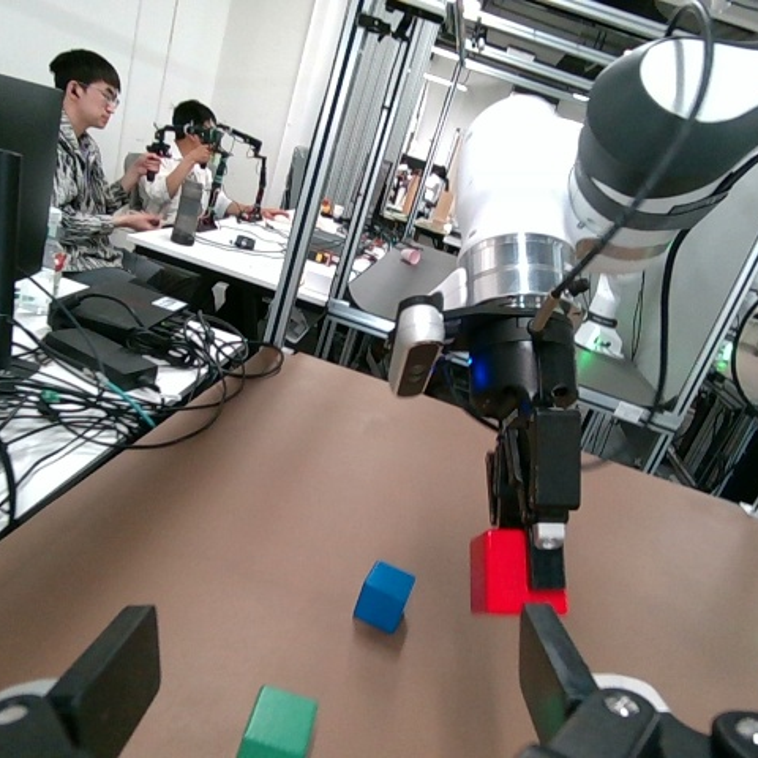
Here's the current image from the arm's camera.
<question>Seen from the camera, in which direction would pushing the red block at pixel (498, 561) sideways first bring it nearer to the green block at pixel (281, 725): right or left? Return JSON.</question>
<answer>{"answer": "left"}</answer>
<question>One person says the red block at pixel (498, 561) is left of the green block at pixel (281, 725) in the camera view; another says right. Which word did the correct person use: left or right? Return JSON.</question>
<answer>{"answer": "right"}</answer>
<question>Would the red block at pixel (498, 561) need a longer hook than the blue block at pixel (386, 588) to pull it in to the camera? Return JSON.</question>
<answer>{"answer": "no"}</answer>
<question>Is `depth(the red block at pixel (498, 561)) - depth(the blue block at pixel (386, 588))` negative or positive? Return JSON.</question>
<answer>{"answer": "negative"}</answer>
